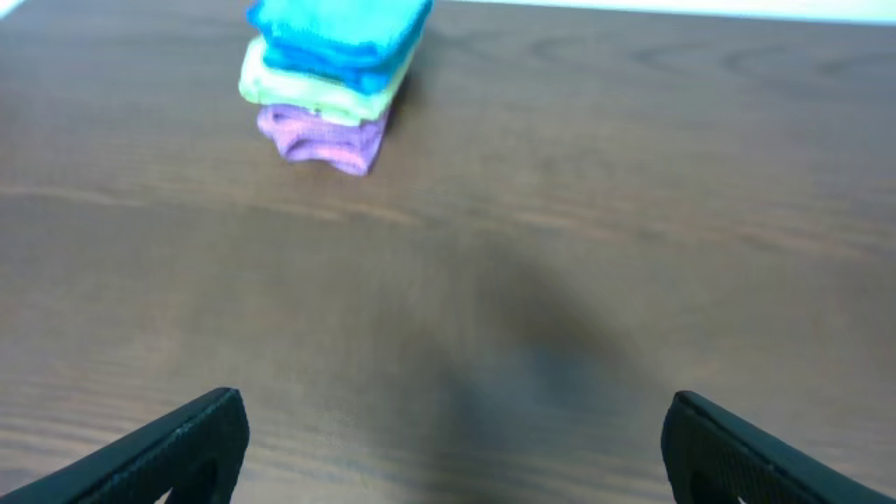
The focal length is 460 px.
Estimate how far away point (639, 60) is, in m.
0.478
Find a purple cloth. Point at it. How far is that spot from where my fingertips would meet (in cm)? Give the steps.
Where the fingertips would meet: at (446, 413), depth: about 9.5 cm
Purple cloth: at (310, 139), depth: about 36.8 cm
Ahead = object depth - fingertip depth = 36.8 - 9.5 = 27.3 cm
Right of the fingertips: about -11.3 cm
Down from the fingertips: about -12.5 cm
Distance = sqrt(ahead^2 + right^2 + down^2) = sqrt(27.3^2 + (-11.3)^2 + (-12.5)^2) = 32.1 cm
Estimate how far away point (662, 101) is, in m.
0.440
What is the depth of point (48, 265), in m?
0.317
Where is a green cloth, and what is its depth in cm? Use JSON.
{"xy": [272, 86], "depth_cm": 34.9}
